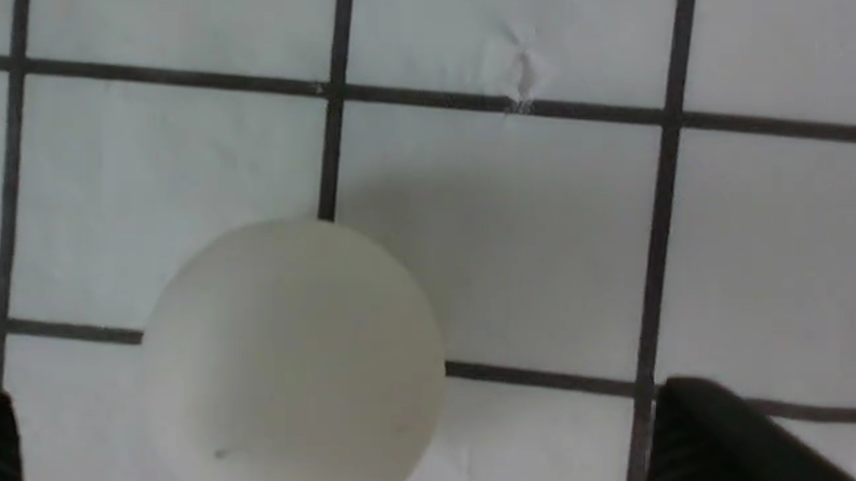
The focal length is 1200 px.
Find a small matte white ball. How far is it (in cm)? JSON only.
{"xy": [296, 353], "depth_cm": 16.9}
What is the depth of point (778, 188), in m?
0.164
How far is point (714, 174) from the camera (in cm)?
16.4
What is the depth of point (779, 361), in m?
0.166
